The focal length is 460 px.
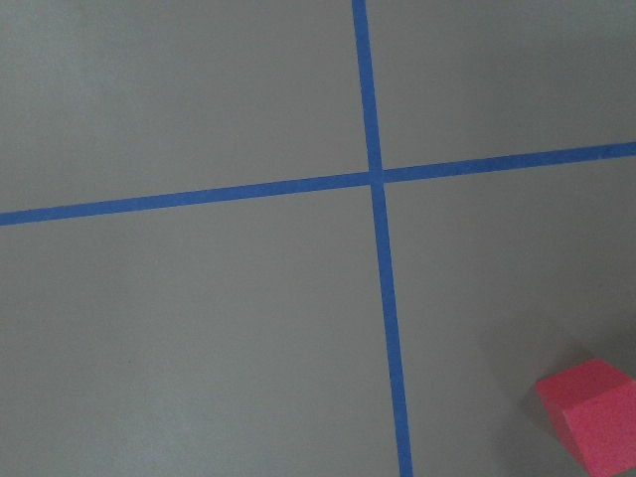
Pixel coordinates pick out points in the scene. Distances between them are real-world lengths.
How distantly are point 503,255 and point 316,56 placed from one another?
20.2 cm

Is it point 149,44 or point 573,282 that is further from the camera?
point 149,44

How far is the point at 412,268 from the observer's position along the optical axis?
1.130 ft

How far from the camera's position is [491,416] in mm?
344

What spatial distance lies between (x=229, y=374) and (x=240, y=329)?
3.7 cm

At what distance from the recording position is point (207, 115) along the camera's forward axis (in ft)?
1.161

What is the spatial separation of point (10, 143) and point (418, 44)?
33.0cm

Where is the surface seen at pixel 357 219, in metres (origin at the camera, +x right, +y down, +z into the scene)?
(0.030, -0.016, 0.347)

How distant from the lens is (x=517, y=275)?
33.8cm

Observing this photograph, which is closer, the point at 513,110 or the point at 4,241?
the point at 513,110

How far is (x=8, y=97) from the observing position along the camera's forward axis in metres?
0.368

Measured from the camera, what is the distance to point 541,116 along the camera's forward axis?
331mm

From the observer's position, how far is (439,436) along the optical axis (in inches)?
13.69

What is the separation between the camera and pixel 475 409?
345mm

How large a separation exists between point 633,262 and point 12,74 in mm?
496

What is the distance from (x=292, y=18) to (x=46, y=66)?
0.655ft

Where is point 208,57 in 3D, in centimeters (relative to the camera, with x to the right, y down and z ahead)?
(-8.4, -14.0, 35.2)

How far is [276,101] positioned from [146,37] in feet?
0.375

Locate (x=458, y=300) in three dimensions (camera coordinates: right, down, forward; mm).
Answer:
(104, 45, 342)

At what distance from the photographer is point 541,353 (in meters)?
0.339

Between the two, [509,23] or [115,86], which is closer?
[509,23]
